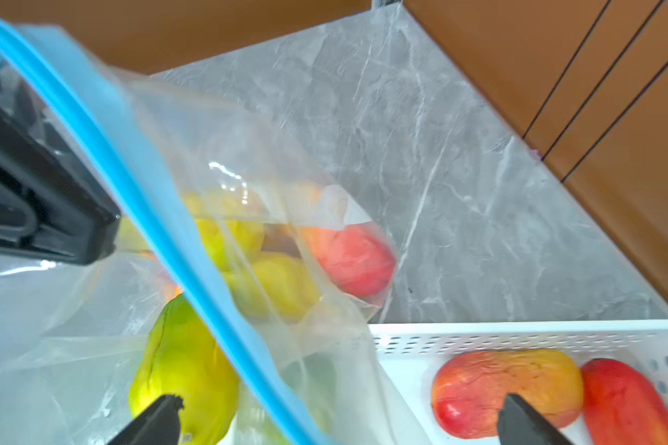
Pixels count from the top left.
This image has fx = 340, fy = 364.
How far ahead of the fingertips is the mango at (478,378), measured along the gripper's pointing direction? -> ~12.2 cm
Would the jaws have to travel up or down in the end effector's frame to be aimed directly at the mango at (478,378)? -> down
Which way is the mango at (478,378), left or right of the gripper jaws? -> right
